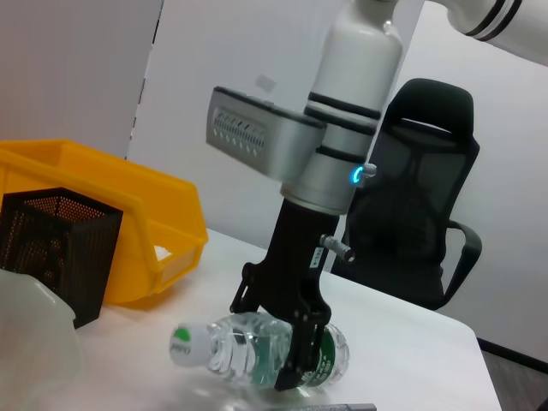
bottle pixel: (256, 347)
point (101, 27) vs point (372, 226) closest: point (101, 27)
